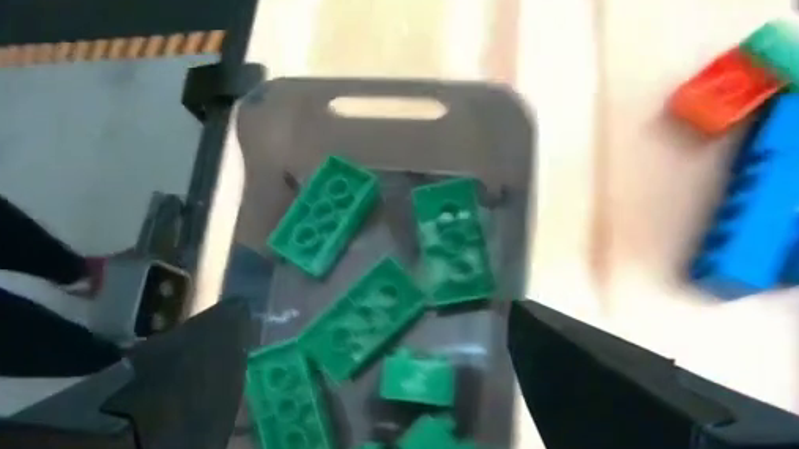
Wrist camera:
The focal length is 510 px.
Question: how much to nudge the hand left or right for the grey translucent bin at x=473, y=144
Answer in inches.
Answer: From here, 2.3 in to the right.

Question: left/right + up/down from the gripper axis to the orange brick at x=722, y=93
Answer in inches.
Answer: To line the gripper up with the orange brick at x=722, y=93 in its own frame, it should move 7.3 in to the right and 1.2 in up.

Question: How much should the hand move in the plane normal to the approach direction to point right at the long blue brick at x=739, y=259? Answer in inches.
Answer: It's 6.5 in to the right and 1.4 in down.

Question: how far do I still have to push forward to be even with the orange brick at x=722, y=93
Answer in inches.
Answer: 6.7 in along the approach axis.

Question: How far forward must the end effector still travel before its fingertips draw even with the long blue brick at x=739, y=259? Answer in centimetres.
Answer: That'd be 10.8 cm.

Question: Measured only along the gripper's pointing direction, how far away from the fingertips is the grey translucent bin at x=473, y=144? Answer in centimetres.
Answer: Approximately 16.6 cm.

